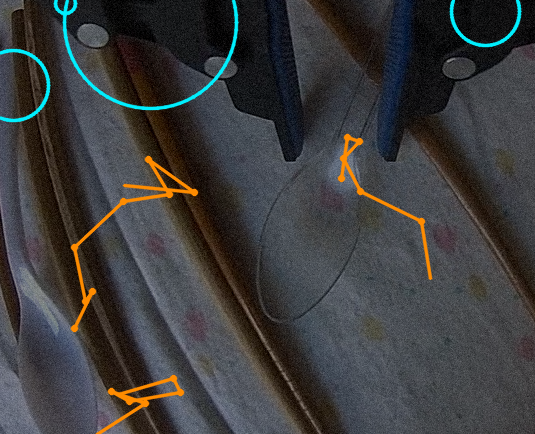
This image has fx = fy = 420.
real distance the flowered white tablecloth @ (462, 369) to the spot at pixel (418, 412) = 2.1cm
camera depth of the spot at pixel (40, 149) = 14.8cm
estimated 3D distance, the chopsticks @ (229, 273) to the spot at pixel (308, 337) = 3.3cm
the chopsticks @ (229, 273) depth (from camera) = 13.2cm
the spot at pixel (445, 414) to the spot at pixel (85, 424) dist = 12.9cm
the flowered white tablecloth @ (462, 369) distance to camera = 12.2cm
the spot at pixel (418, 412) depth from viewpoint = 12.4cm
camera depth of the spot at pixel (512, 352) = 11.9cm
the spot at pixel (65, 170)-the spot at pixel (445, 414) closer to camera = The spot at pixel (445, 414)
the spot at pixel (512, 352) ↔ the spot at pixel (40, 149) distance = 18.9cm
